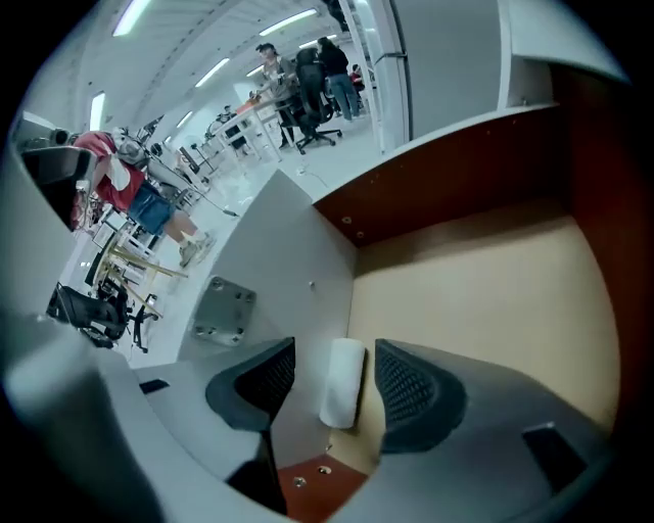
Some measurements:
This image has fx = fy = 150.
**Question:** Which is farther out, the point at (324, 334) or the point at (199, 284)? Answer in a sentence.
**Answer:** For the point at (324, 334) versus the point at (199, 284), the deeper object is the point at (199, 284).

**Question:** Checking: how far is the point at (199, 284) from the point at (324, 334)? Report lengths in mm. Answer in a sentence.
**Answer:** The point at (324, 334) lies at a distance from the point at (199, 284) of about 1405 millimetres.

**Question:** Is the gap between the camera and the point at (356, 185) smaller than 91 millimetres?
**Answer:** No

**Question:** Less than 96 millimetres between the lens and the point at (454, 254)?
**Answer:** No

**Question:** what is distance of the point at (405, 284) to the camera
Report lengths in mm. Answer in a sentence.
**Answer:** The estimated depth of the point at (405, 284) from the camera is 158 millimetres.

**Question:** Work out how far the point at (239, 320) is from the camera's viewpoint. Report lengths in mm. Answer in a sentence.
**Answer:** The range from the camera to the point at (239, 320) is 94 millimetres.

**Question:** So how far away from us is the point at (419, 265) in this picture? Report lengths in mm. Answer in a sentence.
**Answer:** From the viewpoint of this photo, the point at (419, 265) is 156 millimetres away.

